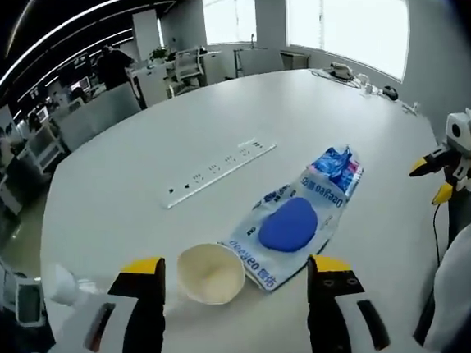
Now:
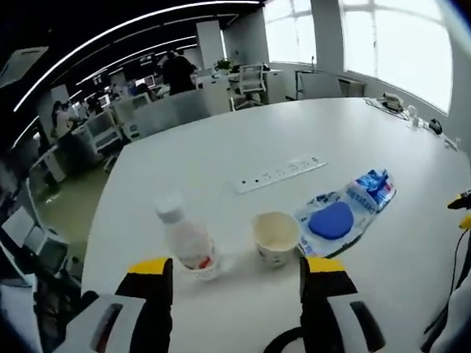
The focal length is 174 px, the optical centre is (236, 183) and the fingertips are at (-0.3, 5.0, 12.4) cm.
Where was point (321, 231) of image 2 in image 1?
[276, 243]
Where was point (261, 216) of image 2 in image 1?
[185, 253]
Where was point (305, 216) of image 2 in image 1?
[252, 226]
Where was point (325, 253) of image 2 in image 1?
[285, 275]
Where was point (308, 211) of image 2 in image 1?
[255, 218]
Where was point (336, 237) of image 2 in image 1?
[298, 248]
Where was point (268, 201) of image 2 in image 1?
[203, 213]
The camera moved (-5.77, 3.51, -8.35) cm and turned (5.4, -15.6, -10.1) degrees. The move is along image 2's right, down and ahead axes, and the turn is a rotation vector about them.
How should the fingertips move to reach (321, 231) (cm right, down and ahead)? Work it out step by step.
In image 1: (276, 243)
Lens distortion: large, but it has little effect on this depth
Corrected for the turn = (276, 243) rotated by (-5.4, 15.6, 10.1) degrees = (318, 281)
Disparity in y = 281 − 231 = 50 px
Pixels from centre = 281 − 183 = 98 px
Depth = (focal length × move down − pixels from centre × move ahead) / disparity = (174 × 3.51 − 98 × (-8.35)) / 50 = (610.74 − (-818.3)) / 50 = 1429.04 / 50 = 28.6 cm
Right of the camera ≈ 15.6 cm
Down from the camera ≈ 8.9 cm
From the fingertips = (right, down, depth) − fingertips = (15.6, 8.9, 28.6) − (-0.3, 5.0, 12.4) = (15.9, 3.9, 16.2) cm
Is that point where the fingertips would close? no
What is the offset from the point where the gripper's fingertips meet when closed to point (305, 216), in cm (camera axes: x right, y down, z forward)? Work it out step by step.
In image 1: (252, 226)
Lens distortion: small
Corrected for the turn = (252, 226) rotated by (-5.4, 15.6, 10.1) degrees = (293, 254)
Disparity in y = 254 − 216 = 38 px
Pixels from centre = 254 − 183 = 71 px
Depth = (focal length × move down − pixels from centre × move ahead) / disparity = (174 × 3.51 − 71 × (-8.35)) / 38 = (610.74 − (-592.85)) / 38 = 1203.59 / 38 = 31.7 cm
Right of the camera ≈ 13.4 cm
Down from the camera ≈ 6.5 cm
From the fingertips = (right, down, depth) − fingertips = (13.4, 6.5, 31.7) − (-0.3, 5.0, 12.4) = (13.7, 1.5, 19.3) cm
Is that point where the fingertips would close? no
